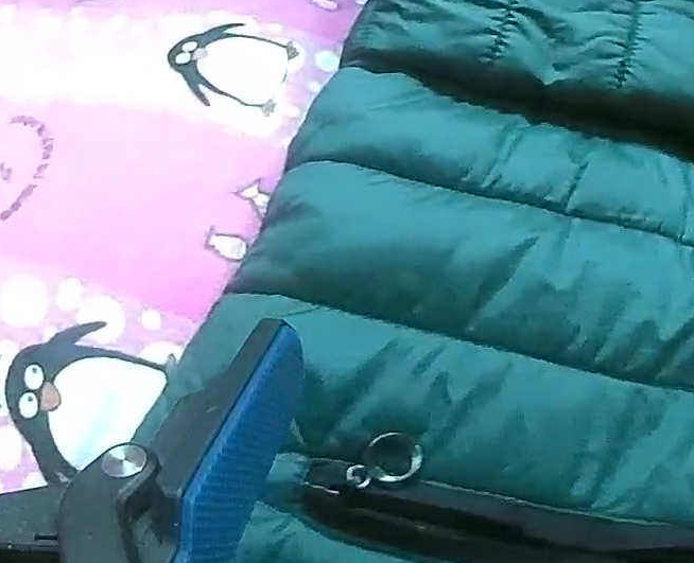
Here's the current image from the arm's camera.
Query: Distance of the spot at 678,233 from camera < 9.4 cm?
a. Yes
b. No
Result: b
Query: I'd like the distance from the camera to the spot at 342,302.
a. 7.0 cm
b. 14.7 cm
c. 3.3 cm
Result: b
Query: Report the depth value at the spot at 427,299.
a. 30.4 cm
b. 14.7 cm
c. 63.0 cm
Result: b
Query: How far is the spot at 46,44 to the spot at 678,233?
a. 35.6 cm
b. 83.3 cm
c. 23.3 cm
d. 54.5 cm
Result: c
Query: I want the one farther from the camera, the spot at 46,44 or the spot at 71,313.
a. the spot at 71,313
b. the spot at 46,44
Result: b
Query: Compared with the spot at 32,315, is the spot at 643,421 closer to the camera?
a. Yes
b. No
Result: a
